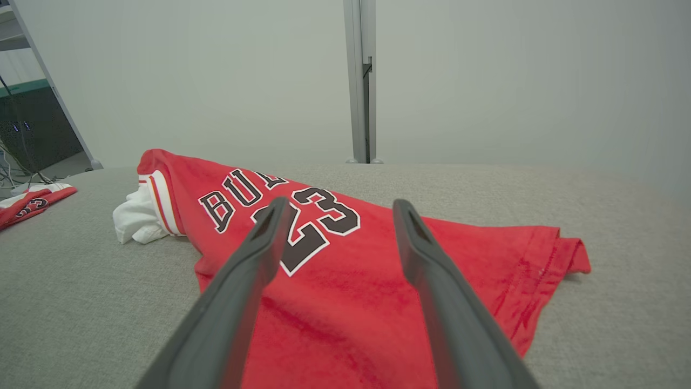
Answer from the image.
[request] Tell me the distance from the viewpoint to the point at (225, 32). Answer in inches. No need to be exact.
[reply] 26
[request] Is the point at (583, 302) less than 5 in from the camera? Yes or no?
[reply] No.
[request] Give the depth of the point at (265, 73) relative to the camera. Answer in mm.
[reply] 684
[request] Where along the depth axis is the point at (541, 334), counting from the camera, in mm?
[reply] 173
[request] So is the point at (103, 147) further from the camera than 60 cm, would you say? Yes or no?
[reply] Yes.
